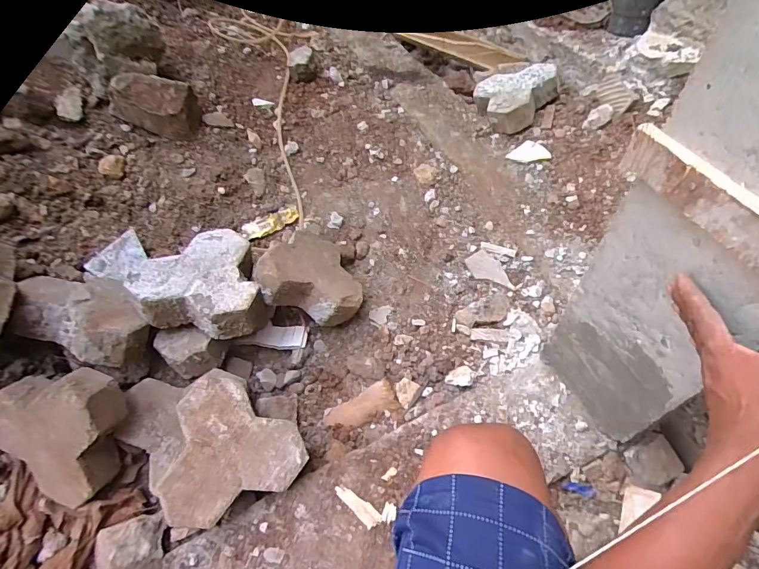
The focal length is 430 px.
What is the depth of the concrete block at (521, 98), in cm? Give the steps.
Edges: (477, 110), (558, 88)
Physical span ≈ 20.8 cm
Apparent span = √((558 − 477)² + (110 − 88)²) = 84 px
Depth = focal length × physical span ÷ apparent span = 430 × 20.8 ÷ 84 = 106.5 cm
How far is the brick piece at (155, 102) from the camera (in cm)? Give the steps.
Edges: (108, 93), (201, 116)
Physical span ≈ 22.6 cm
Apparent span = √((201 − 108)² + (116 − 93)²) = 96 px
Depth = focal length × physical span ÷ apparent span = 430 × 22.6 ÷ 96 = 101.2 cm
